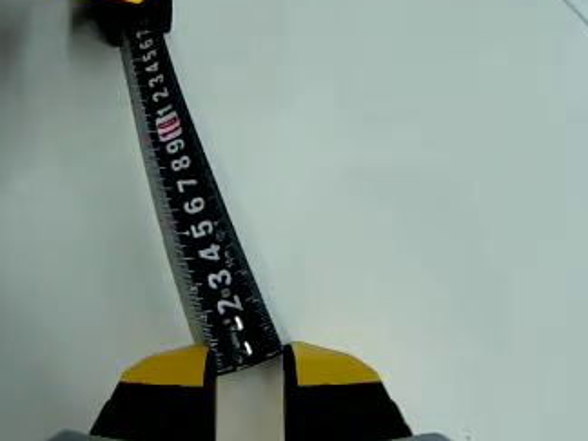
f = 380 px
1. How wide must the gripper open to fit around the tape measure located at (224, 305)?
2.5 centimetres wide.
